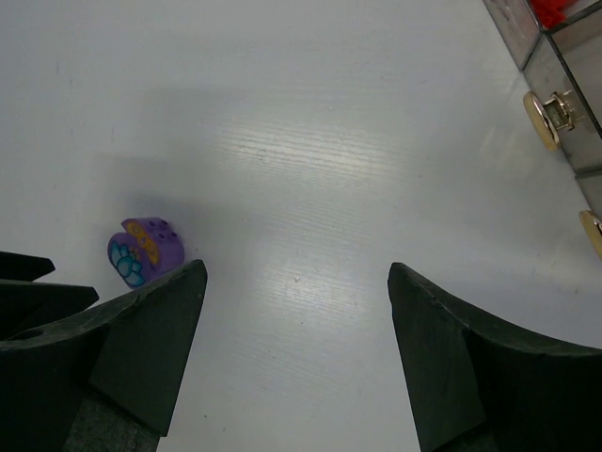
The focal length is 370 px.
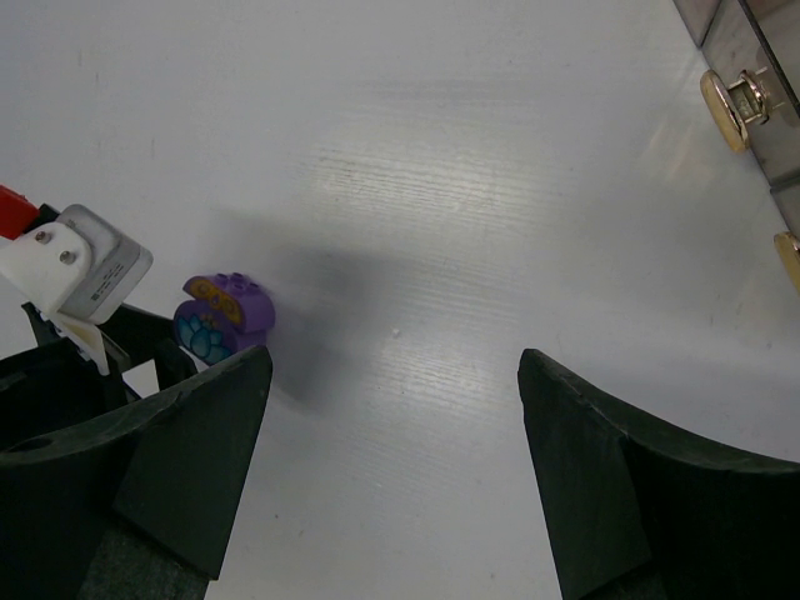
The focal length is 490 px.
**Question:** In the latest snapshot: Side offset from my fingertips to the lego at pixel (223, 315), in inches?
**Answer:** left: 4.9 inches

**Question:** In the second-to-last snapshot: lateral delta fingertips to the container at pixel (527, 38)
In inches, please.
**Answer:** right: 5.2 inches

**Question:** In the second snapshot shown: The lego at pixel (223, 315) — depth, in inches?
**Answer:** 13.3 inches

